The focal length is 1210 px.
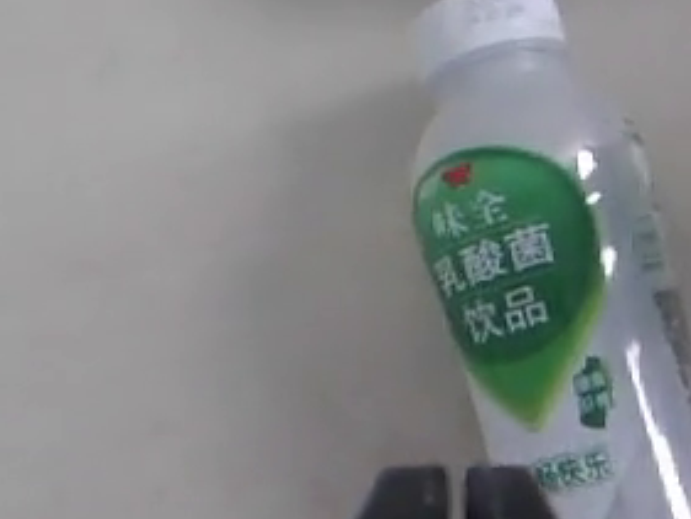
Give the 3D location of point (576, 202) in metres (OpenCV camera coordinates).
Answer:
(0.054, -0.013, 0.280)

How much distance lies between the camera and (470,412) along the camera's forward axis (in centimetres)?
33.9

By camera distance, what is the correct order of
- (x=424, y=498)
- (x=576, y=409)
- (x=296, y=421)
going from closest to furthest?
(x=424, y=498)
(x=576, y=409)
(x=296, y=421)

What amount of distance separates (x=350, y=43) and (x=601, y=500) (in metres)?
0.160

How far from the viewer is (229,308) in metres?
0.356

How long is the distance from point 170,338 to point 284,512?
60mm

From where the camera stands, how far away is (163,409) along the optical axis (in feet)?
1.163

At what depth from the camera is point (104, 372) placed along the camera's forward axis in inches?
14.14

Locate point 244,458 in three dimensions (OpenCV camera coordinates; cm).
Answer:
(-2.8, 5.6, 34.8)

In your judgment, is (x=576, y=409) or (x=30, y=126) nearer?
(x=576, y=409)

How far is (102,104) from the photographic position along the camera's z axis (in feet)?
1.219

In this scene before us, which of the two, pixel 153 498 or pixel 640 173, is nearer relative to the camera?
pixel 640 173

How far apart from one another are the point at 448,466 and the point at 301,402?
46 mm

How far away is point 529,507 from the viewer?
0.106 meters

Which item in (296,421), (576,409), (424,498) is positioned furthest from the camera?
(296,421)

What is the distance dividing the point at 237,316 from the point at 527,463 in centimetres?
10.9

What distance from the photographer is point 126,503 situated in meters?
0.352

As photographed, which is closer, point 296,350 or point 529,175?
point 529,175

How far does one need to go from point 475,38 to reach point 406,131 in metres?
0.059

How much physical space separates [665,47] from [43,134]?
187 millimetres

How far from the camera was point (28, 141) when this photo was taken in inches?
14.72

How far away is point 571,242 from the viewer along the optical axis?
0.278 metres

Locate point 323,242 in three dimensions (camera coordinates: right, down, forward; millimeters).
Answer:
(-6, -5, 354)
